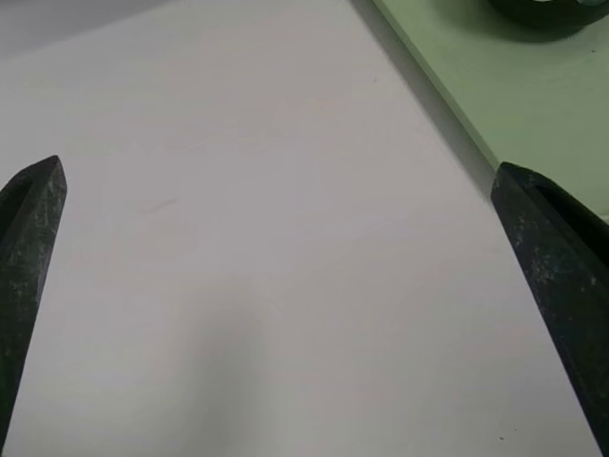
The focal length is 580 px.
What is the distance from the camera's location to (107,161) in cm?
28.0

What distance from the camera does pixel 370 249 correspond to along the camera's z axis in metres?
0.261

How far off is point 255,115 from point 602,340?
0.731ft

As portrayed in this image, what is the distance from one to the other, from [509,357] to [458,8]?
187mm

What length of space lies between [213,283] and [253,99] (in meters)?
0.102

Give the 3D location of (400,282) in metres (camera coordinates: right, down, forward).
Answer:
(0.040, 0.023, 0.254)

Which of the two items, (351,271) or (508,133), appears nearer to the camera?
(351,271)

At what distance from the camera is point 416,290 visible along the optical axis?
0.829 ft

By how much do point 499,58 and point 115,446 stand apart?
25.7 centimetres

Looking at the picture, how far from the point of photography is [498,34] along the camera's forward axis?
311 millimetres

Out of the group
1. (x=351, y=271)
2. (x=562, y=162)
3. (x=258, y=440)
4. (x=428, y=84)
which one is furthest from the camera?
(x=428, y=84)

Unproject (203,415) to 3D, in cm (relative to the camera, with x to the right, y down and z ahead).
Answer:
(-4.0, 7.4, 22.9)

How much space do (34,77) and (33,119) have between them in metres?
0.030

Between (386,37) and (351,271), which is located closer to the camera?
(351,271)

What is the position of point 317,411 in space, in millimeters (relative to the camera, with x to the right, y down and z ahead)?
(4, 71, 231)

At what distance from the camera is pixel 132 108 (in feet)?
0.963

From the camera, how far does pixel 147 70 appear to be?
1.000 ft

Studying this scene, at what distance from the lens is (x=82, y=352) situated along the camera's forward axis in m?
0.239

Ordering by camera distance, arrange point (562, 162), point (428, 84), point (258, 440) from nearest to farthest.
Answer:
point (258, 440) → point (562, 162) → point (428, 84)

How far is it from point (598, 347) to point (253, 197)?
0.193m

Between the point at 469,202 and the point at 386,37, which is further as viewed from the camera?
the point at 386,37

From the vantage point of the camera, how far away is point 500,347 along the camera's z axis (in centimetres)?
24.3

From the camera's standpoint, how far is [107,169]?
27.7 cm
